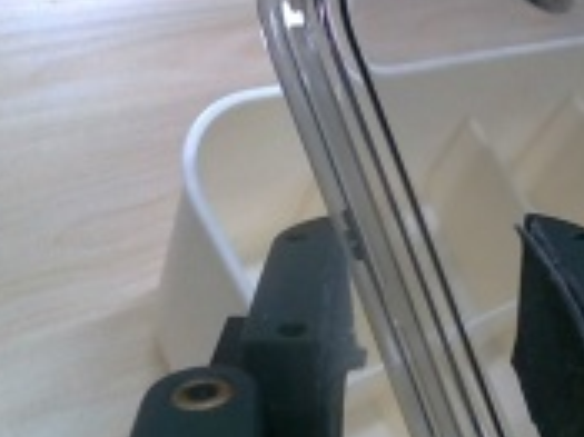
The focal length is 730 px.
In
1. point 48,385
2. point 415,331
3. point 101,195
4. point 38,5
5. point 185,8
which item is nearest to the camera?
point 415,331

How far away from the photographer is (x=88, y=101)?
25.7 centimetres

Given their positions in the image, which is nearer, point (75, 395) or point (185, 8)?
point (75, 395)

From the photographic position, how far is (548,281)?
0.279ft

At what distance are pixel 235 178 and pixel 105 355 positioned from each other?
63 millimetres

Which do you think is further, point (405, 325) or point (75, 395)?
point (75, 395)

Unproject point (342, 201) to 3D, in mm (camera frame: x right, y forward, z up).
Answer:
(7, 104, 2)

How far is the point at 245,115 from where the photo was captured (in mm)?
176

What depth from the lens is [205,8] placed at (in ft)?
0.991

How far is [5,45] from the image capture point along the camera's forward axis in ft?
0.846

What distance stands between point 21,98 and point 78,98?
1.8 centimetres

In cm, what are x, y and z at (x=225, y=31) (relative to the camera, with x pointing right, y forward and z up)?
(-2.6, 29.9, 7.6)

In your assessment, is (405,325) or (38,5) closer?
(405,325)

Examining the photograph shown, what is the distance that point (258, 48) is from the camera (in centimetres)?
30.0

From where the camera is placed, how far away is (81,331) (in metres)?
0.212

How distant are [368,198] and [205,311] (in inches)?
3.08

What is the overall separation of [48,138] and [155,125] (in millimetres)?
36

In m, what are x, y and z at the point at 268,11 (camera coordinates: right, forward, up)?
(-0.003, 0.114, 0.032)

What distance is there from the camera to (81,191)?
0.236 metres

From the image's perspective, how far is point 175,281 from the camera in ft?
0.605

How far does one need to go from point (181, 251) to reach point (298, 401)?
3.97 inches

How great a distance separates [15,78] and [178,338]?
115 millimetres

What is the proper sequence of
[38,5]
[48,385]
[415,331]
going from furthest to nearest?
1. [38,5]
2. [48,385]
3. [415,331]
